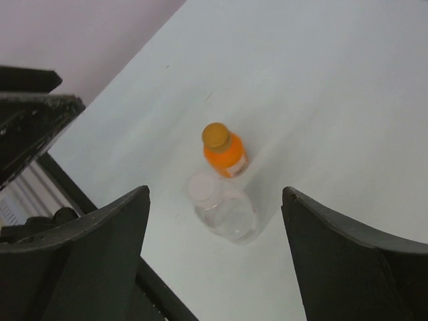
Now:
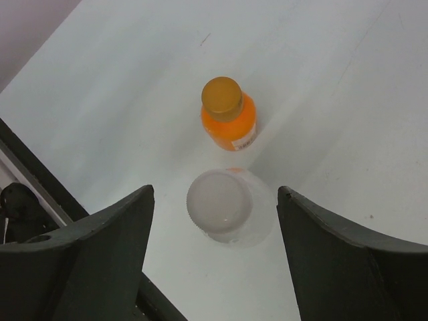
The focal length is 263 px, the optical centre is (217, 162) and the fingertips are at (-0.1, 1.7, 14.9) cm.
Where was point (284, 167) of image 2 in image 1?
[269, 189]
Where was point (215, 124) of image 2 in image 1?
[213, 155]
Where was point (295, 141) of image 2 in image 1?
[277, 169]
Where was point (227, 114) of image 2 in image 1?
[220, 147]
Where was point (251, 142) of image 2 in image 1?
[244, 170]
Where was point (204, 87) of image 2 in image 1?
[204, 130]
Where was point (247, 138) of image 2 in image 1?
[239, 166]
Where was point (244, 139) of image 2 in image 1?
[236, 166]
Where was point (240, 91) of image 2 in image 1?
[228, 131]
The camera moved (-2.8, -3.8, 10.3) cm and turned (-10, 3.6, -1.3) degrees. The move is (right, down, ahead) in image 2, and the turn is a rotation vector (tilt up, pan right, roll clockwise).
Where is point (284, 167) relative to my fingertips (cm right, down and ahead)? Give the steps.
In image 1: (269, 189)
Lens distortion: small
With the camera's turn undone = (269, 189) rotated by (10, -3.6, 1.3) degrees = (252, 144)
Parallax in x = 252 - 284 = -32 px
Pixels from centre = 252 - 217 = 35 px
Depth = (focal length · move right - pixels from centre · move ahead) / parallax = (263 · (-2.8) - 35 · 10.3) / (-32) = (-736.4 - 360.5) / (-32) = -1096.9 / (-32) = 34.3 cm
Right of the camera = (x - centre x) · depth / focal length = (284 - 217) · 34.3 / 263 = 8.7 cm
Down from the camera = (y - centre y) · depth / focal length = (167 - 162) · 34.3 / 263 = 0.7 cm
Offset = (right, down, depth) - fingertips = (8.7, 0.7, 34.3) - (-0.1, 1.7, 14.9) = (8.8, -1.0, 19.4) cm
Is that point where the fingertips would close? no
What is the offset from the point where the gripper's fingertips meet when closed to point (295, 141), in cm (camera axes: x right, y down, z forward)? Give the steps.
In image 1: (277, 169)
Lens distortion: small
With the camera's turn undone = (277, 169) rotated by (10, -3.6, 1.3) degrees = (261, 124)
Parallax in x = 261 - 295 = -34 px
Pixels from centre = 261 - 217 = 44 px
Depth = (focal length · move right - pixels from centre · move ahead) / parallax = (263 · (-2.8) - 44 · 10.3) / (-34) = (-736.4 - 453.2) / (-34) = -1189.6 / (-34) = 35.0 cm
Right of the camera ≈ 10.6 cm
Down from the camera ≈ -2.8 cm
Offset = (right, down, depth) - fingertips = (10.6, -2.8, 35.0) - (-0.1, 1.7, 14.9) = (10.7, -4.5, 20.1) cm
Is that point where the fingertips would close? no
